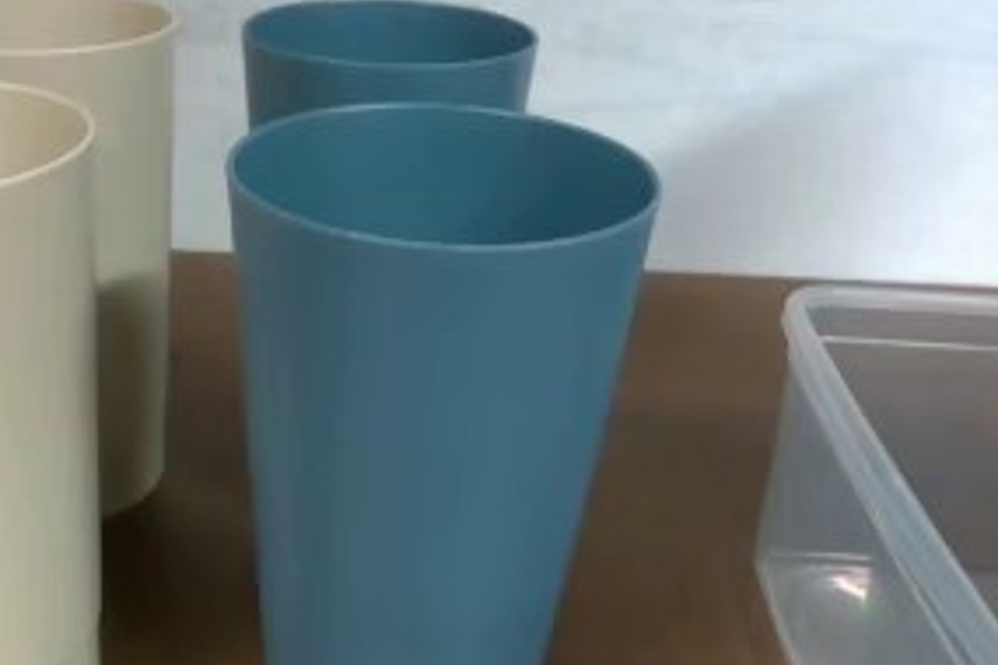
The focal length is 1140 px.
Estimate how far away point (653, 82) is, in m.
0.572
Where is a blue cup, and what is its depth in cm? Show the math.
Position in the image: (442, 470)
Edges: (250, 465), (590, 465)
Size in pixels = 590 - 250 = 340 px
Physical size ≈ 7.4 cm
Distance = focal length * physical size / size in pixels = 1140 * 7.4 / 340 = 24.8 cm
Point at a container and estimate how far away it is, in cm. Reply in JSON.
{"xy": [996, 418], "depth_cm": 36.4}
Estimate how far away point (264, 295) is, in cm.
22.5
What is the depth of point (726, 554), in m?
0.403
